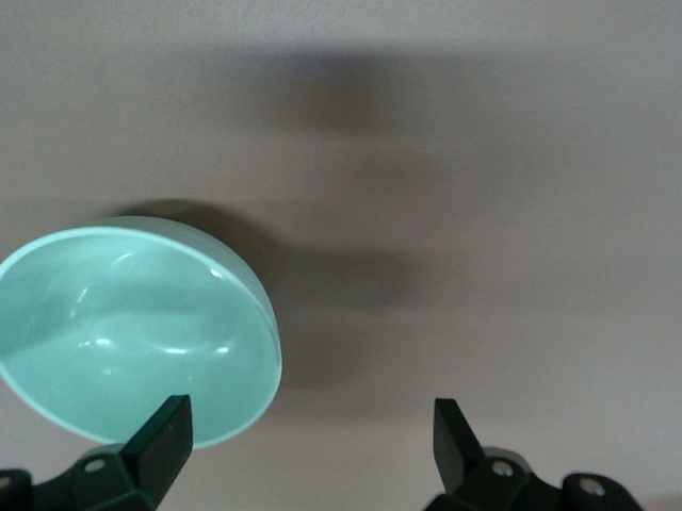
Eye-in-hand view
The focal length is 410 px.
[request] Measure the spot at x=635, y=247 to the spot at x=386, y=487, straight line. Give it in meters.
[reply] 0.251
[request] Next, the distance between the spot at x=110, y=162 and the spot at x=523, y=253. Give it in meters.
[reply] 0.222
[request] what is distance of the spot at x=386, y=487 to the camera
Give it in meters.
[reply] 0.329
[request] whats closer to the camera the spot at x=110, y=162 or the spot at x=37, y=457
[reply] spot at x=110, y=162
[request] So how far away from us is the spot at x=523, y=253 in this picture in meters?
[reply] 0.228
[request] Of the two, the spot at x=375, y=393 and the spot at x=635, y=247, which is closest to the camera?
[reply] spot at x=635, y=247
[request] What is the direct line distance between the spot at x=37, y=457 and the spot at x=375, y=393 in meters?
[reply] 0.265
